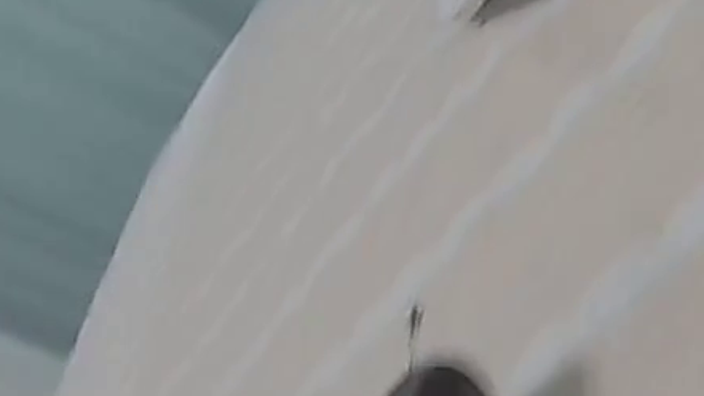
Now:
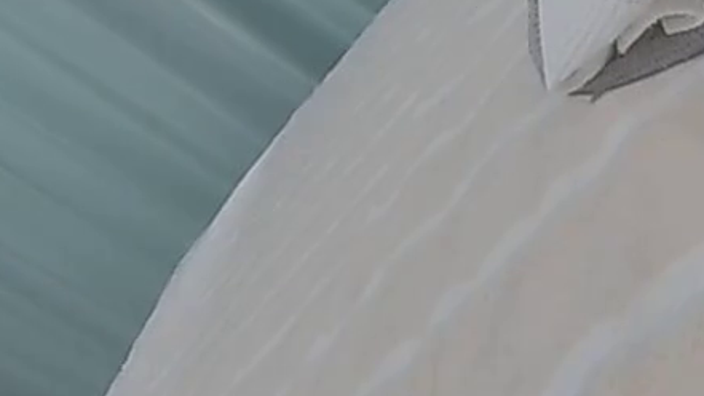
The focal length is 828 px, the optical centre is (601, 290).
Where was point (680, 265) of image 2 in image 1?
[519, 154]
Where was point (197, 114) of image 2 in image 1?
[156, 22]
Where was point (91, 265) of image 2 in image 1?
[67, 176]
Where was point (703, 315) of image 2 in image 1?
[527, 187]
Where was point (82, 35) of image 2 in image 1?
out of view
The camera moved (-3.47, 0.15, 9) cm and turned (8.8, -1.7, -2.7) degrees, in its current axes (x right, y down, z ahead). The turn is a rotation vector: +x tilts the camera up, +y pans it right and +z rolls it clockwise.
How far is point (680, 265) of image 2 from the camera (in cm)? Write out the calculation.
Match in image 1: (519, 154)
Lens distortion: small
Without the rotation = (519, 154) rotated by (-8.8, 1.7, 2.7) degrees = (548, 279)
Shift in x = 548 − 680 = -132 px
Pixels from centre = 548 − 601 = -53 px
Depth = (focal length × move right − pixels from centre × move ahead) ÷ shift = (828 × (-3.47) − (-53) × 9) ÷ (-132) = (-2873.16 − (-477)) ÷ (-132) = -2396.16 ÷ (-132) = 18.2 cm
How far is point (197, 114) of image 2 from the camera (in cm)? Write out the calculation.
Match in image 1: (156, 22)
Lens distortion: too large to triangulate
Depth by eye ≈ 164.3 cm
